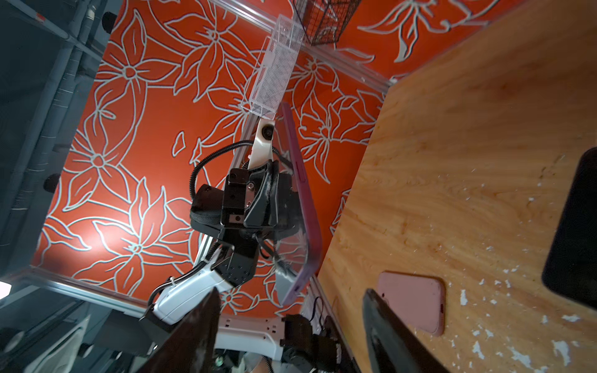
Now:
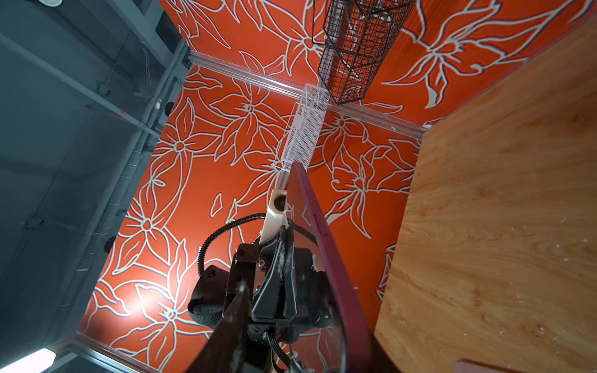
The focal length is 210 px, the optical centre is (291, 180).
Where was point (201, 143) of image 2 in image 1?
[157, 72]
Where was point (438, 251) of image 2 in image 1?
[383, 194]
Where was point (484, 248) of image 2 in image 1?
[416, 191]
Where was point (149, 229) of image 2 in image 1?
[102, 166]
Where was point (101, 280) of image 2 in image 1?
[50, 216]
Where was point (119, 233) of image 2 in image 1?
[65, 168]
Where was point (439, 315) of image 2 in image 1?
[375, 242]
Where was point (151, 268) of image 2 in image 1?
[109, 205]
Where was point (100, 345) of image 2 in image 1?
[61, 277]
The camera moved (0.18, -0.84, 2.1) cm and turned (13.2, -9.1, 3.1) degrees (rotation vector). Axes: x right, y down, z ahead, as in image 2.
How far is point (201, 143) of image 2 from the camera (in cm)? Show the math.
In image 1: (157, 72)
Lens distortion: small, but non-square pixels can throw off triangulation
Depth: about 80.6 cm
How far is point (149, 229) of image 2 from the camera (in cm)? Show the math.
In image 1: (102, 166)
Lens distortion: small
Corrected for the turn = (102, 166) rotated by (-13.2, 9.1, -3.1) degrees = (154, 222)
Shift in y = 222 - 229 = -7 px, too small to triangulate
Depth: about 75.9 cm
